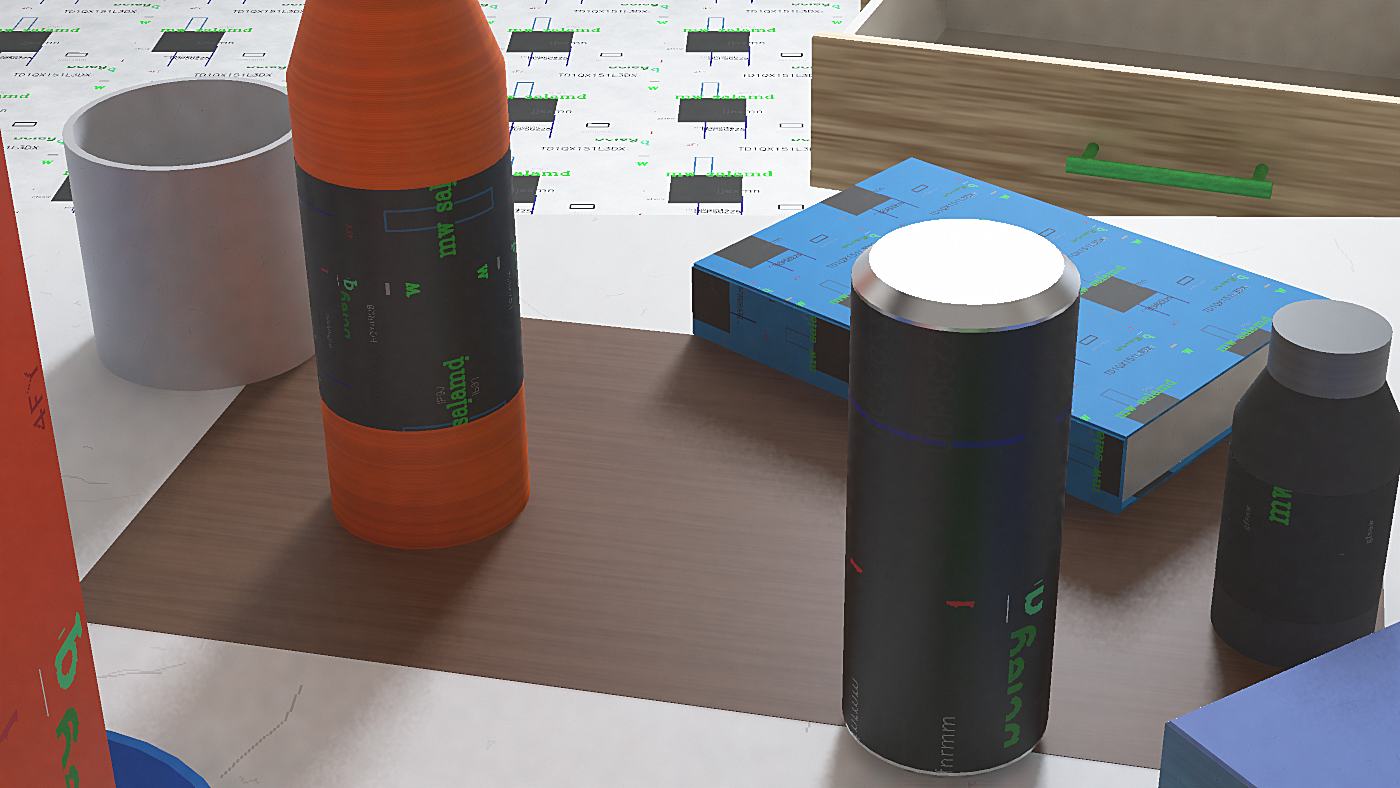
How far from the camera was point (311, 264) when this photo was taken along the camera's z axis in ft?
2.119

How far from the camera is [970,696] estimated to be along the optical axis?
562mm

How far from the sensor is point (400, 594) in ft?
2.147

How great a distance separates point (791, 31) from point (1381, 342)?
2.764 m

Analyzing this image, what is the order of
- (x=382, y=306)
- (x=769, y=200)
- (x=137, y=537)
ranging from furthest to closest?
(x=769, y=200), (x=137, y=537), (x=382, y=306)

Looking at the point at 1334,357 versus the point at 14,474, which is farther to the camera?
the point at 1334,357

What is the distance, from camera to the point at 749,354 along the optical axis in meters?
0.773

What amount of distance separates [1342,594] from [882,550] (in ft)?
0.452

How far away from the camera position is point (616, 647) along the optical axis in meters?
0.631

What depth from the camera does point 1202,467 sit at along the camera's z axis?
0.709 metres

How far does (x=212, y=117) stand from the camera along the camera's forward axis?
794 millimetres

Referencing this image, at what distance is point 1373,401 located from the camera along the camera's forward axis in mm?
588

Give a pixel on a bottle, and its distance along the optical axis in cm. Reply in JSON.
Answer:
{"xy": [1309, 488], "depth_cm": 59.0}

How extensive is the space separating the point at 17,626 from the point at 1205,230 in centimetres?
61.1

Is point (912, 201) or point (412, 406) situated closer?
point (412, 406)

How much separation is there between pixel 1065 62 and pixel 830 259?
71.7 centimetres

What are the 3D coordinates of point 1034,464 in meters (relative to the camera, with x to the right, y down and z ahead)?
(0.078, 0.016, 0.536)

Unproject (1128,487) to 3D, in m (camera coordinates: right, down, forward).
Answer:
(0.128, 0.028, 0.690)
